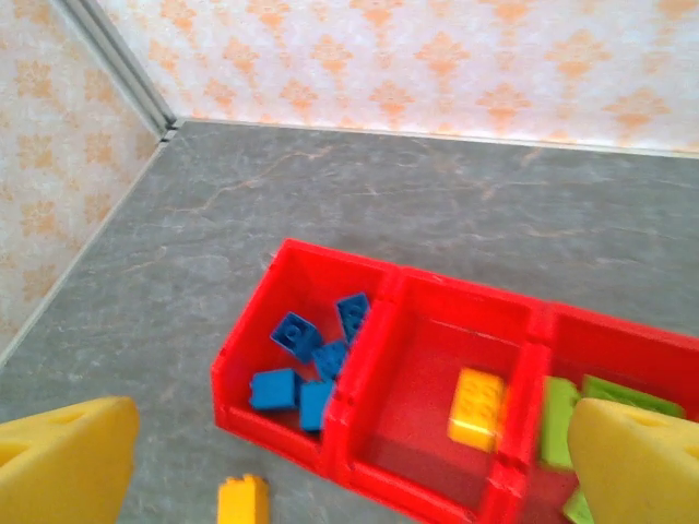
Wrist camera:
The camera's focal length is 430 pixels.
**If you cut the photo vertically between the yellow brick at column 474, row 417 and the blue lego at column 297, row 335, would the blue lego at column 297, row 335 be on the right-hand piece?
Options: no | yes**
no

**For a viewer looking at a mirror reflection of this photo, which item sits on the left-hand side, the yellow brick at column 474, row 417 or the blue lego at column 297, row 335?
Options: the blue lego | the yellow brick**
the yellow brick

